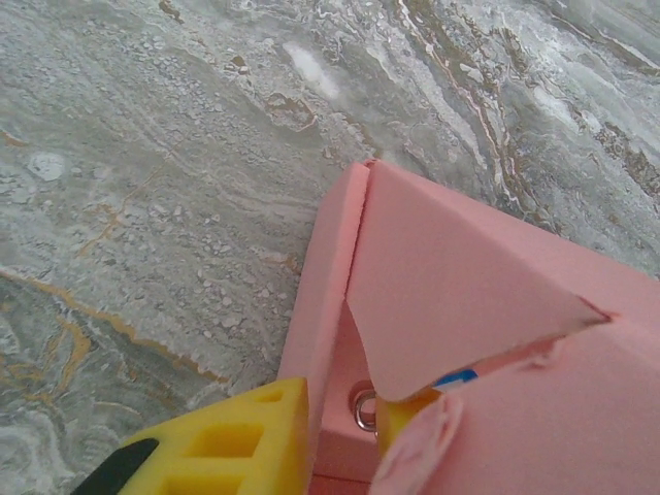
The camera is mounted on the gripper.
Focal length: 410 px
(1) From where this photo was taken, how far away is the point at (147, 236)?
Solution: Somewhere near 14.5 cm.
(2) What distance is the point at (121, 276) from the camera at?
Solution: About 13.9 cm.
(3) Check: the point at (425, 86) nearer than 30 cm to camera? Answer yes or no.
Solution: yes
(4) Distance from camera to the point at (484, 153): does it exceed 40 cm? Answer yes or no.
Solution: no
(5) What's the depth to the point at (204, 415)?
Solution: It's about 7.1 cm away.
